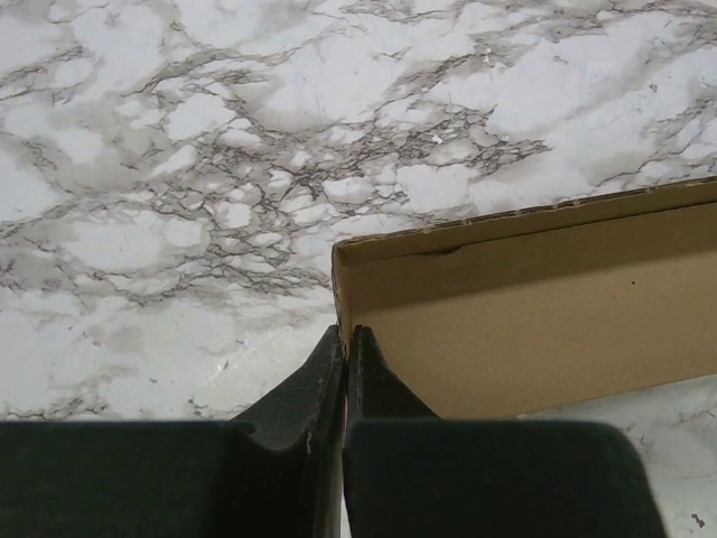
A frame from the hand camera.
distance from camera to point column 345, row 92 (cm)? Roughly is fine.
41 cm
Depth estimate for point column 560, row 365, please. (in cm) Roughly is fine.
17 cm
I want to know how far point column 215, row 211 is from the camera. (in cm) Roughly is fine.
39 cm
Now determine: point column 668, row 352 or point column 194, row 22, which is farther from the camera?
Point column 194, row 22
